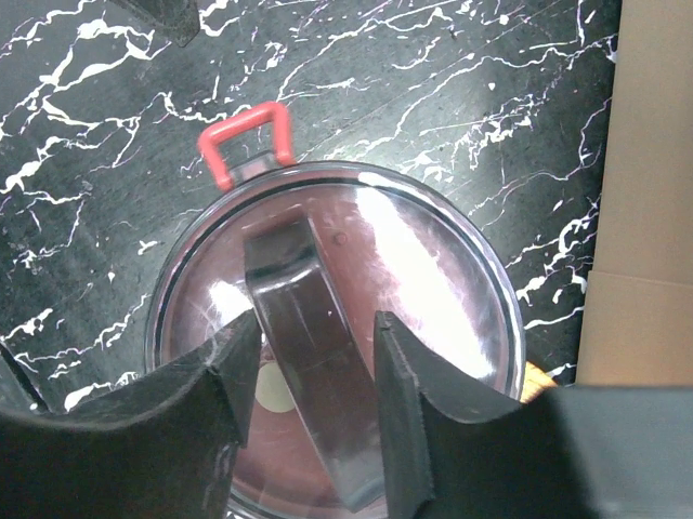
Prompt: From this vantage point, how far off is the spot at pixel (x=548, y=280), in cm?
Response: Around 36.1 centimeters.

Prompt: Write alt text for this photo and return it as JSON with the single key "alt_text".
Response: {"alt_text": "Dark gripper fingers around the bar-shaped handle of a clear round lid, with a red loop handle beside it, on a black marble-patterned surface."}

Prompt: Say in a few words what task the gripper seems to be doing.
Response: Handling a pot's clear lid

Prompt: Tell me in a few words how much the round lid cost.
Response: Can't tell from the photo

